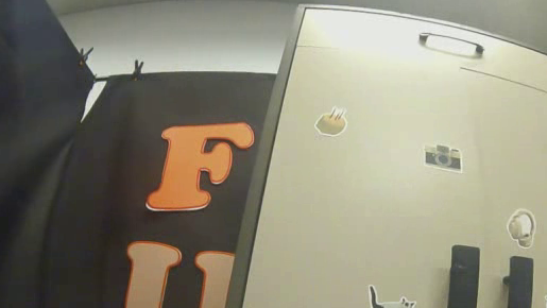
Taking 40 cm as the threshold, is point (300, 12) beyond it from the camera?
yep
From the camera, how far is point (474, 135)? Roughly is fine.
approx. 37 cm
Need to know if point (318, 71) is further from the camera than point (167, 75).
nope
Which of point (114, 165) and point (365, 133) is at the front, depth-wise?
point (365, 133)
